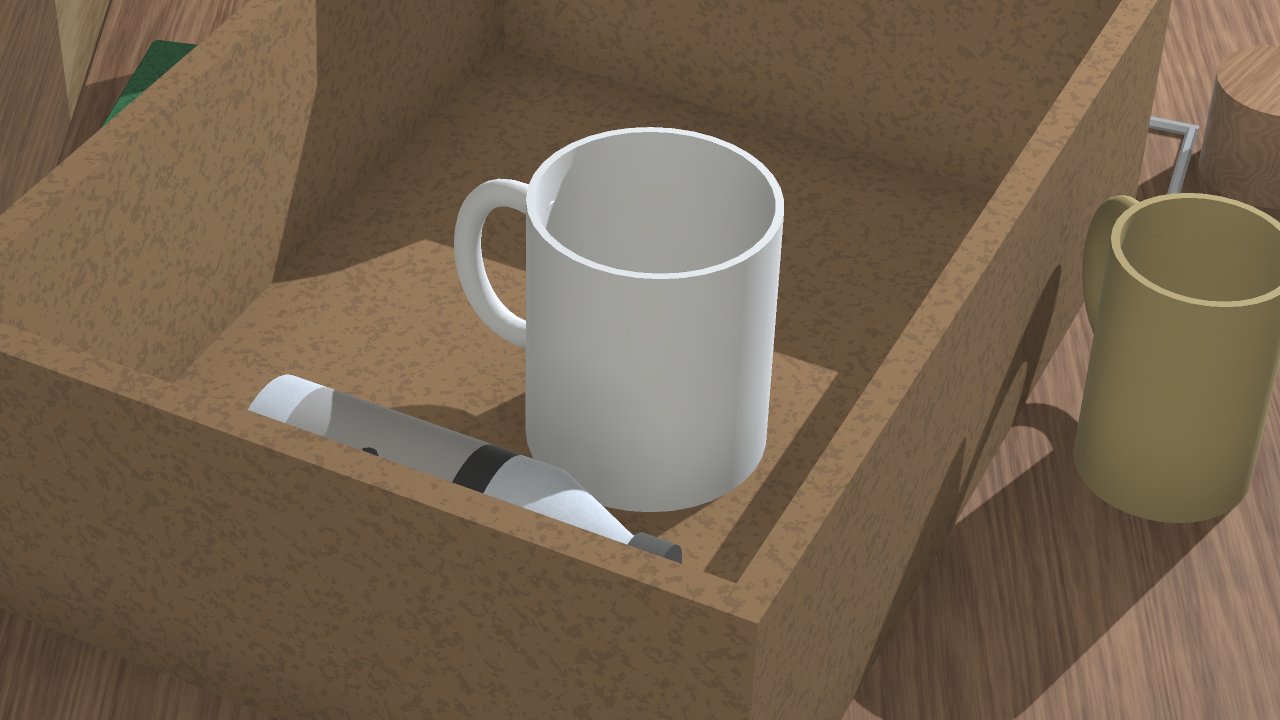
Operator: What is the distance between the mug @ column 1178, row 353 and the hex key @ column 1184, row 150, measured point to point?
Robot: 24.4 cm
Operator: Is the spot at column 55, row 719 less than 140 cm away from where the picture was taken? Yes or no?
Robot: Yes
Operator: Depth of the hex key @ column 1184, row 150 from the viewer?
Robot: 112.5 cm
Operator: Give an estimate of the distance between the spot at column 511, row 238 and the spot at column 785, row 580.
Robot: 34.9 cm
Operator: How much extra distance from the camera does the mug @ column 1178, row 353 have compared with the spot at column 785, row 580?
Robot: 15.3 cm
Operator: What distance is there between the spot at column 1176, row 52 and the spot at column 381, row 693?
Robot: 54.4 cm
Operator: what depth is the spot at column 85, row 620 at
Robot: 88.1 cm
